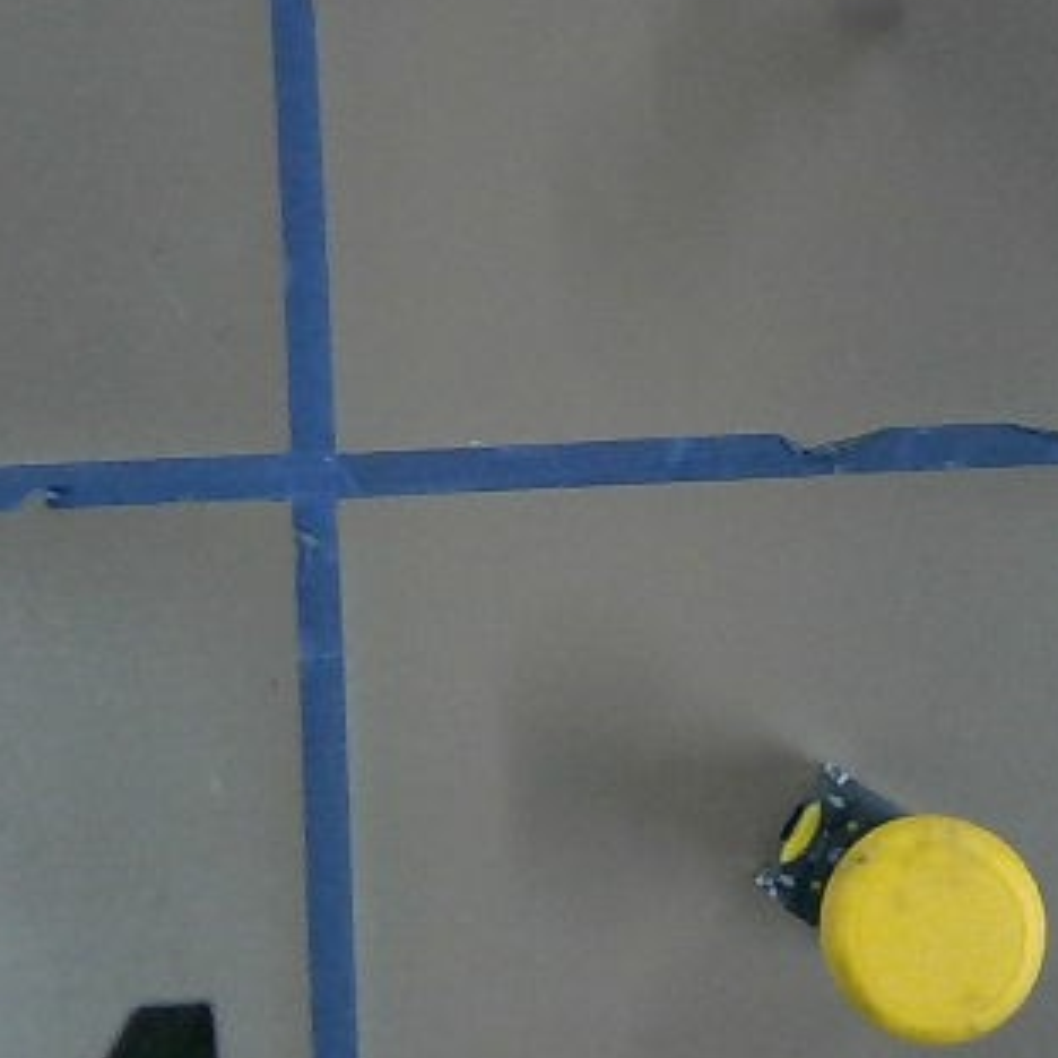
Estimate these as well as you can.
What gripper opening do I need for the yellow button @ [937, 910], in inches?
1.4 inches
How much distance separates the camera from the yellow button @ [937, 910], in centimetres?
25.4 centimetres
